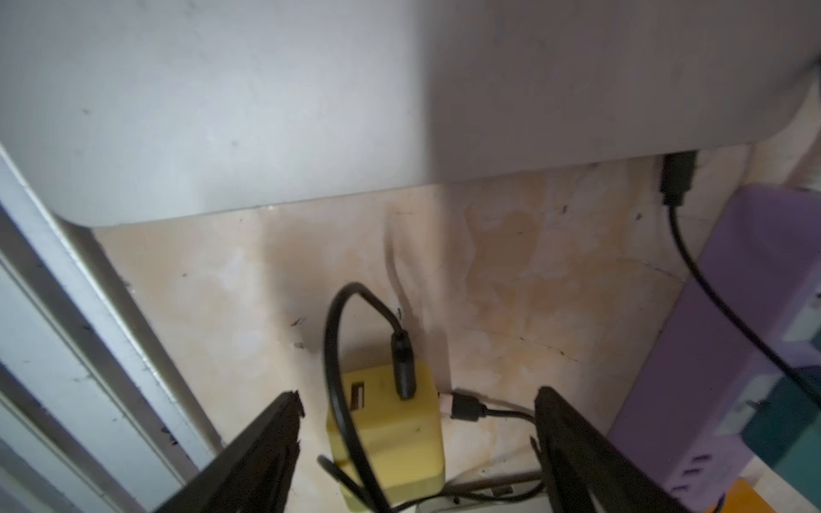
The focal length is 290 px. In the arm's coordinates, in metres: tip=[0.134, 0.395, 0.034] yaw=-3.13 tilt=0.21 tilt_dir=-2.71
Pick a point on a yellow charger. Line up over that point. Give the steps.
Yellow charger: at (391, 434)
Spot straight below the gripper: (413, 409)
Offset right in the image ≈ -0.007 m
Offset up in the image ≈ -0.008 m
Image right, in the arm's axes = (cos(yaw), sin(yaw)) = (cos(-3.13), sin(-3.13)) = (-1.000, -0.012)
Image up, in the arm's axes = (-sin(yaw), cos(yaw)) = (0.012, -1.000)
Move = offset right × image right + offset up × image up = -0.007 × (-1.000, -0.012) + (-0.008) × (0.012, -1.000) = (0.007, 0.008) m
New position = tip + move = (0.134, 0.395) + (0.007, 0.008) = (0.141, 0.403) m
Distance to move = √(0.007² + 0.008²) = 0.011 m
Already lined up (within 0.02 m)? 0.011 < 0.02, so yes
